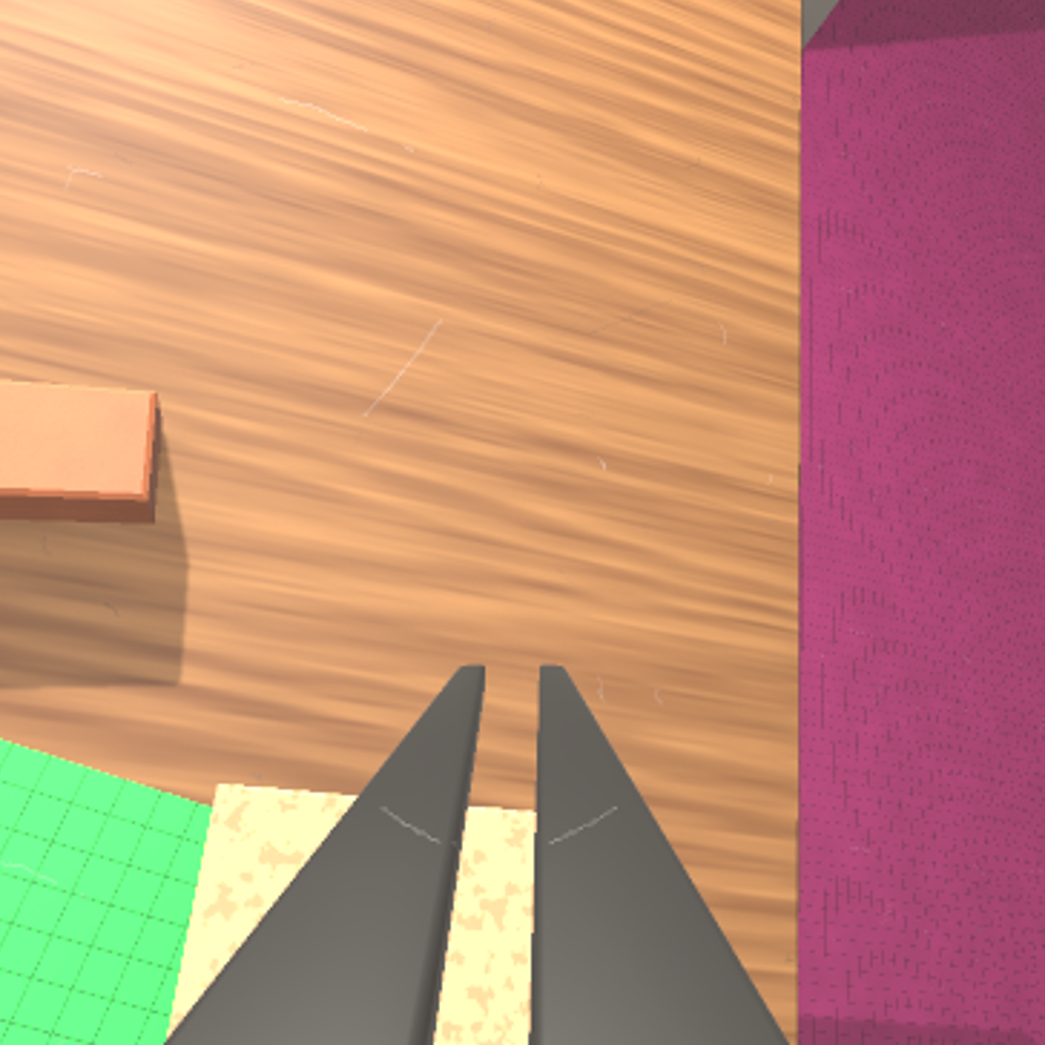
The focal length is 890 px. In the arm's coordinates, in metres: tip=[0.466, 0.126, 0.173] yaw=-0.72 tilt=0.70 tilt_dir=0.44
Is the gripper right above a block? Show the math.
Block: at (1, 449)
Going straight down, the gripper lands at: (377, 741)
Gap right in the picture: about -0.105 m
Gap up in the picture: about 0.069 m
Picture right, in the arm's axes = (cos(yaw), sin(yaw)) = (cos(-0.72), sin(-0.72)) = (0.752, -0.659)
Picture up, in the arm's axes = (-sin(yaw), cos(yaw)) = (0.659, 0.752)
Move = gap right * picture right + gap up * picture up = -0.105 * (0.752, -0.659) + 0.069 * (0.659, 0.752) = (-0.033, 0.121) m
New position = tip + move = (0.466, 0.126) + (-0.033, 0.121) = (0.433, 0.247) m
Length of the move = sqrt((-0.033)^2 + 0.121^2) = 0.125 m
Lined up (within 0.02 m)? 0.125 >= 0.02, so no
